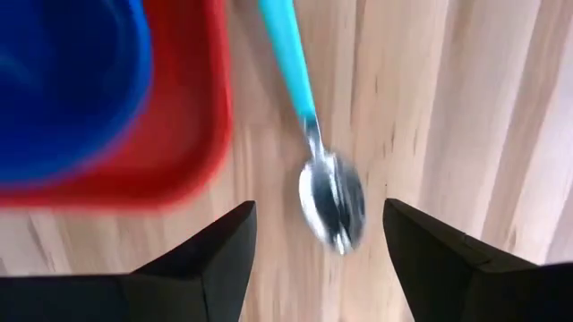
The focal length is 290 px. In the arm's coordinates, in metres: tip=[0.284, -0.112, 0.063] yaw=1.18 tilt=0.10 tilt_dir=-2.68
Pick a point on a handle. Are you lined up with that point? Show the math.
Handle: at (277, 19)
Spot straight below the gripper: (316, 158)
Gap right in the picture ≈ -0.021 m
Gap up in the picture ≈ 0.076 m
Picture right, in the arm's axes = (cos(yaw), sin(yaw)) = (cos(1.18), sin(1.18)) = (0.381, 0.925)
Picture up, in the arm's axes = (-sin(yaw), cos(yaw)) = (-0.925, 0.381)
Move = gap right × picture right + gap up × picture up = -0.021 × (0.381, 0.925) + 0.076 × (-0.925, 0.381) = (-0.078, 0.010) m
Goal = tip + move = (0.284, -0.112) + (-0.078, 0.010) = (0.206, -0.102) m
Distance to move = √((-0.078)² + 0.010²) = 0.079 m
Lined up (within 0.02 m)? 0.079 ≥ 0.02, so no
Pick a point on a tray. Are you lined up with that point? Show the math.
Tray: at (158, 168)
Spot straight below the gripper: (316, 158)
Gap right in the picture ≈ -0.100 m
Gap up in the picture ≈ -0.008 m
Picture right, in the arm's axes = (cos(yaw), sin(yaw)) = (cos(1.18), sin(1.18)) = (0.381, 0.925)
Picture up, in the arm's axes = (-sin(yaw), cos(yaw)) = (-0.925, 0.381)
Move = gap right × picture right + gap up × picture up = -0.100 × (0.381, 0.925) + (-0.008) × (-0.925, 0.381) = (-0.031, -0.096) m
Goal = tip + move = (0.284, -0.112) + (-0.031, -0.096) = (0.253, -0.208) m
Distance to move = √((-0.031)² + (-0.096)²) = 0.101 m
Lined up (within 0.02 m)? 0.101 ≥ 0.02, so no
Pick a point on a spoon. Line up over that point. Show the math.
Spoon: at (331, 195)
Spot straight below the gripper: (316, 158)
Gap right in the picture ≈ 0.010 m
Gap up in the picture ≈ -0.023 m
Picture right, in the arm's axes = (cos(yaw), sin(yaw)) = (cos(1.18), sin(1.18)) = (0.381, 0.925)
Picture up, in the arm's axes = (-sin(yaw), cos(yaw)) = (-0.925, 0.381)
Move = gap right × picture right + gap up × picture up = 0.010 × (0.381, 0.925) + (-0.023) × (-0.925, 0.381) = (0.025, 0.000) m
Goal = tip + move = (0.284, -0.112) + (0.025, 0.000) = (0.309, -0.112) m
Distance to move = √(0.025² + 0.000²) = 0.025 m
Lined up already (within 0.02 m)? 0.025 ≥ 0.02, so no
